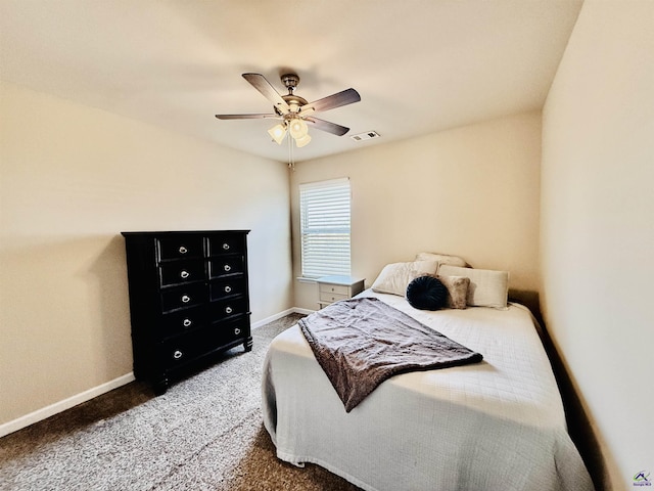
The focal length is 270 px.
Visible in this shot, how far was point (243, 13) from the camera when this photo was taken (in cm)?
133

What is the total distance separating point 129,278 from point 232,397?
4.66 feet

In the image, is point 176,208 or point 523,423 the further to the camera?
point 176,208

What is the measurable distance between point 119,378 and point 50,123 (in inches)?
86.0

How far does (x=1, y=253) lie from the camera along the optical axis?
1844 mm

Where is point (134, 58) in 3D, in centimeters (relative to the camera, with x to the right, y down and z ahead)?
(-118, -114, 164)

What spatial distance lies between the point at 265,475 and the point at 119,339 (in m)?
1.85

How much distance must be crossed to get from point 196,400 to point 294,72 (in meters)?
2.59

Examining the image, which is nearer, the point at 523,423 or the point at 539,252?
the point at 523,423

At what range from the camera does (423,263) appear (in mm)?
2811

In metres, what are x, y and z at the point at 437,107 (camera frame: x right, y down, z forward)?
(0.99, -1.23, 2.40)

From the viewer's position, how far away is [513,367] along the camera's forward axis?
1.33m

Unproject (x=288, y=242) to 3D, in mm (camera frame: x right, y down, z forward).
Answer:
(-610, -41, 4266)

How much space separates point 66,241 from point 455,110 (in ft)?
11.5

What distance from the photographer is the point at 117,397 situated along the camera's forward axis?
226cm

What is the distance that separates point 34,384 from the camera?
6.47ft

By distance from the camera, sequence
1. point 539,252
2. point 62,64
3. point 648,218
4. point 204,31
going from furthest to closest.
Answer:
point 539,252 > point 62,64 > point 204,31 > point 648,218

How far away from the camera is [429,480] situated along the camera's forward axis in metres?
1.18

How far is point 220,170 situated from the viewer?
10.7ft

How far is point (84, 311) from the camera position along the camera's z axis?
2221 mm

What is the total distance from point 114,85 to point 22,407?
7.89 ft

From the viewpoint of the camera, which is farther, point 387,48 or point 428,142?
point 428,142

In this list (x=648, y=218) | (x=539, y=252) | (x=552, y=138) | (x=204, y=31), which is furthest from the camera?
(x=539, y=252)
